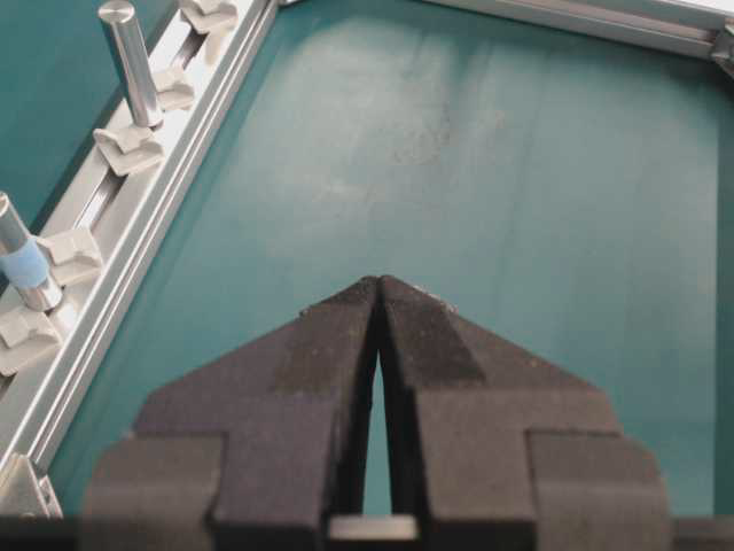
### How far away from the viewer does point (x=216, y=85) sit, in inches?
Its depth is about 11.7 inches.

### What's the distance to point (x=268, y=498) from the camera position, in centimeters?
Point (x=268, y=498) sits about 6.8 centimeters away.

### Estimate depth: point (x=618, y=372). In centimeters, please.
Roughly 26.1 centimeters.

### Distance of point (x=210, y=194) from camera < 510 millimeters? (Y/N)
Y

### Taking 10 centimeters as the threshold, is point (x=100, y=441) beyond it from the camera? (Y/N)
Y

